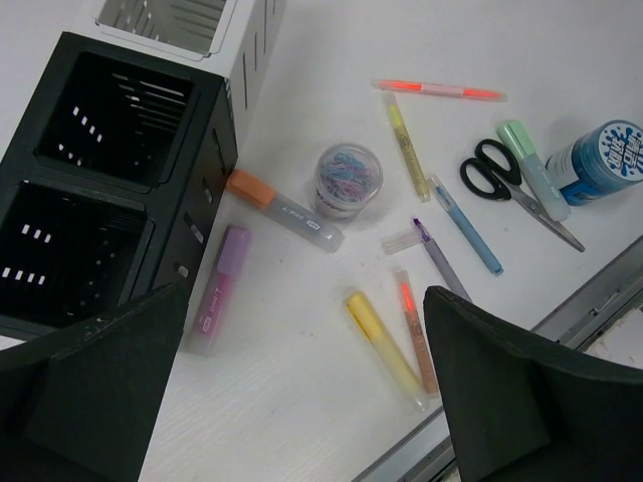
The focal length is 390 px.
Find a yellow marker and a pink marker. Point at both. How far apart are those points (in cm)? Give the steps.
Yellow marker: pixel (382, 341), depth ≈ 34.5 cm
Pink marker: pixel (221, 286), depth ≈ 34.0 cm
Difference in the image plane ≈ 14.8 cm
Depth difference = 34.5 − 34.0 = 0.5 cm
Straight-line distance = √(difference in the image plane² + depth difference²) = √(14.8² + 0.5²) = 14.8 cm
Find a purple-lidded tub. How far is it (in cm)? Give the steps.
Location: (348, 181)
Edge pixels: (347, 218), (350, 142)
Span in pixels = √((350 − 347)² + (218 − 142)²) = 76 px
Actual span ≈ 6.7 cm
Distance = focal length × actual span / span in pixels = 390 × 6.7 / 76 = 34.4 cm
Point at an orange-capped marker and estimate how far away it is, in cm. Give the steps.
Location: (281, 209)
Edge pixels: (230, 177), (340, 246)
Span in pixels = √((340 − 230)² + (246 − 177)²) = 130 px
Actual span ≈ 11.9 cm
Distance = focal length × actual span / span in pixels = 390 × 11.9 / 130 = 35.7 cm
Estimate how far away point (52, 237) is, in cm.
27.0
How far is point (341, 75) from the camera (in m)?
0.414
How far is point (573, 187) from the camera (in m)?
0.391
